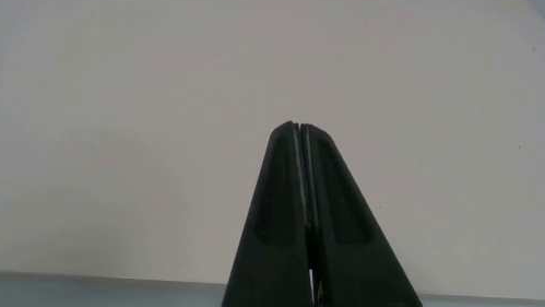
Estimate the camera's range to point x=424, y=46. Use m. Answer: 0.502m
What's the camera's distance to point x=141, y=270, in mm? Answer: 281mm
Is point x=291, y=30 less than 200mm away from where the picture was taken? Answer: no
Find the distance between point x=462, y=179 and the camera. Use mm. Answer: 353mm
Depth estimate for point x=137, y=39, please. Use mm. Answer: 467mm
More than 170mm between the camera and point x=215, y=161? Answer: yes
